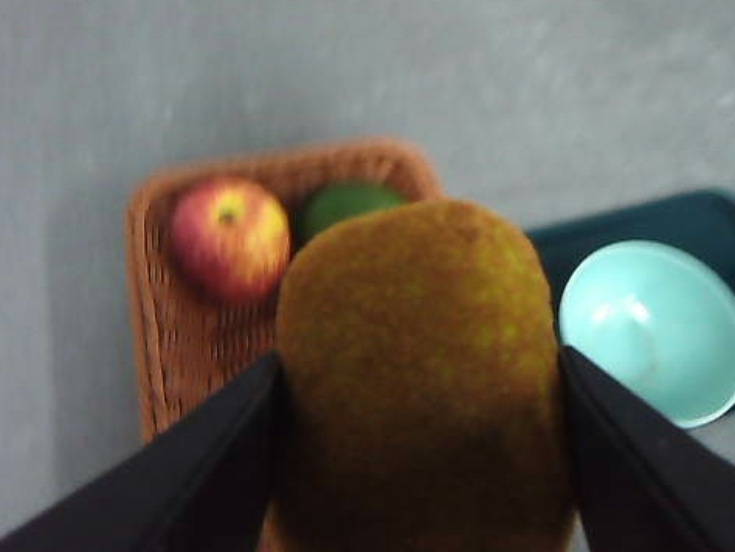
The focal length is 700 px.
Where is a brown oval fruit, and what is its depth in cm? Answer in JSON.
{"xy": [422, 459], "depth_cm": 10.1}
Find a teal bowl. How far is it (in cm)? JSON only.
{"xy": [647, 309], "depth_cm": 50.8}
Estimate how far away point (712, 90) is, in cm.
63.7
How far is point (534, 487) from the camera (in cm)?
10.2
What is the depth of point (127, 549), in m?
0.07
